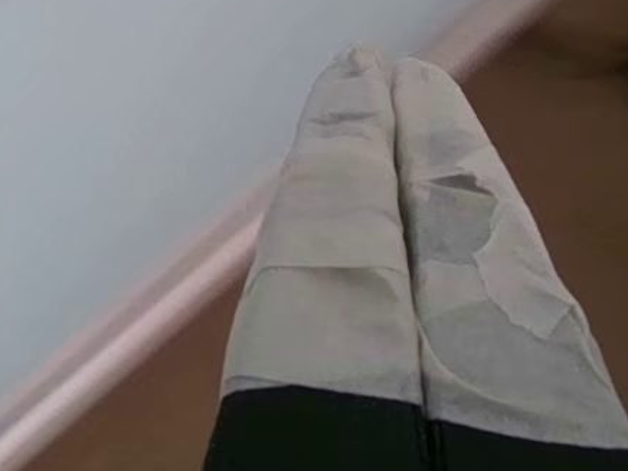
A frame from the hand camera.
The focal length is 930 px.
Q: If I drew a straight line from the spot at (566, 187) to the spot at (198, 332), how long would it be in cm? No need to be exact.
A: 53 cm
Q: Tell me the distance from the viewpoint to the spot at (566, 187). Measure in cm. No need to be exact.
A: 120 cm
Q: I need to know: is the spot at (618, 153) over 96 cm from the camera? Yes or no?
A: yes
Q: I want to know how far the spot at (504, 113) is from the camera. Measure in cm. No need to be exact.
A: 120 cm
